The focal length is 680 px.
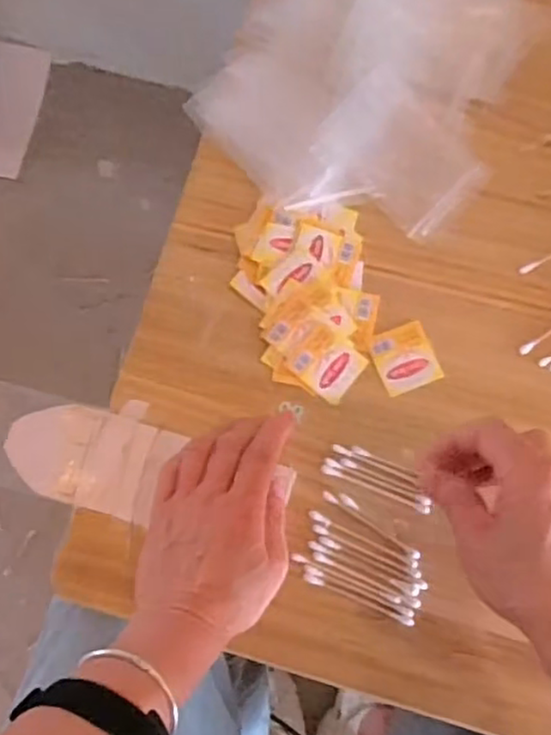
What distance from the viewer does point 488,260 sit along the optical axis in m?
0.523

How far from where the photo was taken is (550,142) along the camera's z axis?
22.30 inches

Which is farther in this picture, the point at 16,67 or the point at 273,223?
the point at 16,67

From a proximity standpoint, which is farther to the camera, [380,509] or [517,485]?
[380,509]

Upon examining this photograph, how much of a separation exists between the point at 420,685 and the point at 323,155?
0.367 m

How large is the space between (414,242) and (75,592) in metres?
0.343

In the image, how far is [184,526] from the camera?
1.314ft

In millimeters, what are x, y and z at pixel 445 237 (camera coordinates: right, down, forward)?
(120, -89, 525)

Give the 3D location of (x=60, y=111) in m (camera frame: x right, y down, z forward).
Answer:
(-0.414, -0.475, 1.350)

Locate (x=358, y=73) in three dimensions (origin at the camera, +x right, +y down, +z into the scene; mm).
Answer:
(55, -200, 520)

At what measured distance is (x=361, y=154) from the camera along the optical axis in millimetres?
524

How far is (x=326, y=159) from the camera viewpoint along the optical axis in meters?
0.512

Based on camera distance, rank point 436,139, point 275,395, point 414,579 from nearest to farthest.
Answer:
point 414,579
point 275,395
point 436,139

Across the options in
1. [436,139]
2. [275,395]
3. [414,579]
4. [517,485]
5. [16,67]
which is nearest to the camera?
[517,485]

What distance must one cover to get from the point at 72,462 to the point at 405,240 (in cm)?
28.6

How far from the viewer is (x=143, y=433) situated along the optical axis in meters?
0.462

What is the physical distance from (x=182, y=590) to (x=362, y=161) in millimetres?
331

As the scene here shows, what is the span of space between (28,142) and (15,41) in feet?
0.539

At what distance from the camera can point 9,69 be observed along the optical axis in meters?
1.319

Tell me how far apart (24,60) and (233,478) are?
1.196m

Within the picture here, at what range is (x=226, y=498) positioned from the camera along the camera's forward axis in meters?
0.399

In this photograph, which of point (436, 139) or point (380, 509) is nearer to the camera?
point (380, 509)

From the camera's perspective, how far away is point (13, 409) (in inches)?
19.17
